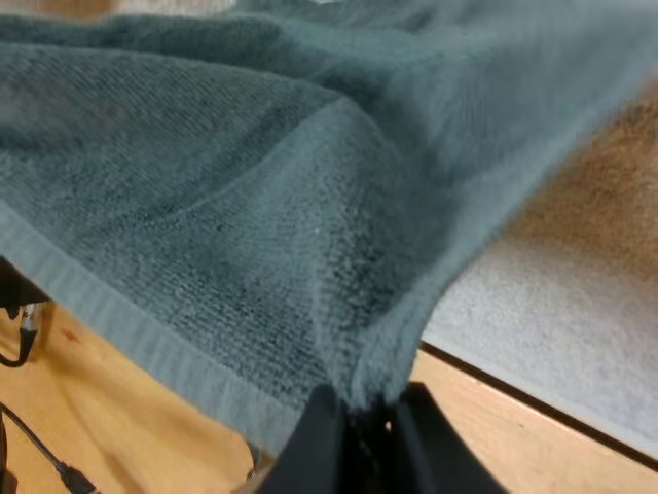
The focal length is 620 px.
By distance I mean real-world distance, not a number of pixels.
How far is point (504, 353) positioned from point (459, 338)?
2.6 centimetres

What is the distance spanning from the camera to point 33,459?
0.586 metres

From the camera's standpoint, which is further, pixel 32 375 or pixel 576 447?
pixel 32 375

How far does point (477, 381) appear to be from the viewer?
1.162 ft

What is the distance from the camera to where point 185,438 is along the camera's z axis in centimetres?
47.7

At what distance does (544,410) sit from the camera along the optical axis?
1.106ft

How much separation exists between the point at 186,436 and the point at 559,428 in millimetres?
275

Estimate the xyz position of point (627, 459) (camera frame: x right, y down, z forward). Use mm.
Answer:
(147, 102, 319)

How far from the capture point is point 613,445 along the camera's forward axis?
322mm

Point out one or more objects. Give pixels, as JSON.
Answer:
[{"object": "cloth", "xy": [207, 185]}]

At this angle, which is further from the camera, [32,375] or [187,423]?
[32,375]

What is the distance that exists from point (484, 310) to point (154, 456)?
299 millimetres

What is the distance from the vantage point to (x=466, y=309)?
0.351 m

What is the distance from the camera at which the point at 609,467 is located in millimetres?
324

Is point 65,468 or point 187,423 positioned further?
point 65,468

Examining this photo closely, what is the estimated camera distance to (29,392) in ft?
1.876

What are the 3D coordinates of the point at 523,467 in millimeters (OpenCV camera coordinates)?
(103, 116, 347)

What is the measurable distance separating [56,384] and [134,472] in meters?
0.109
